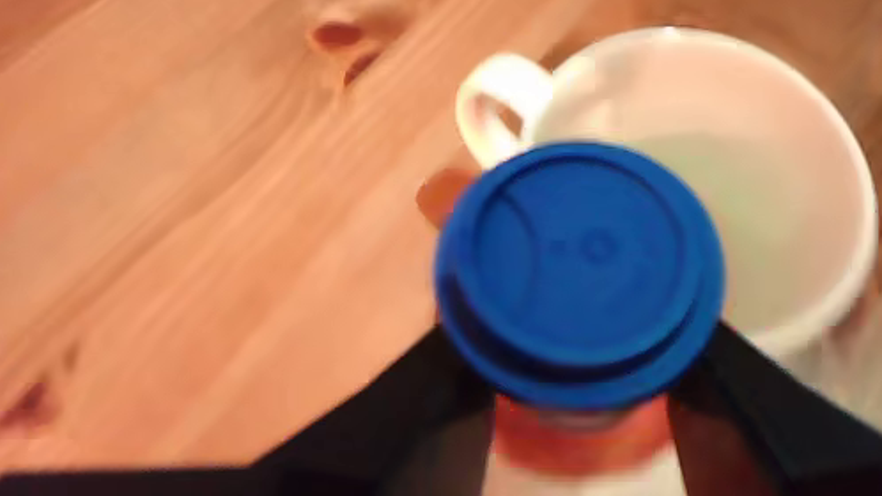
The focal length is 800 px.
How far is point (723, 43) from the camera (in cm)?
20.1
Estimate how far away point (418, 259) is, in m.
0.252
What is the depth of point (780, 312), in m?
0.181
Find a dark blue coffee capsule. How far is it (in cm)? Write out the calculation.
Location: (580, 266)
Endpoints: (434, 276), (723, 276)
Size in pixels = 723 − 434 = 289 px
Actual size ≈ 3.4 cm
Distance = focal length × actual size ÷ size in pixels = 800 × 3.4 ÷ 289 = 9.4 cm
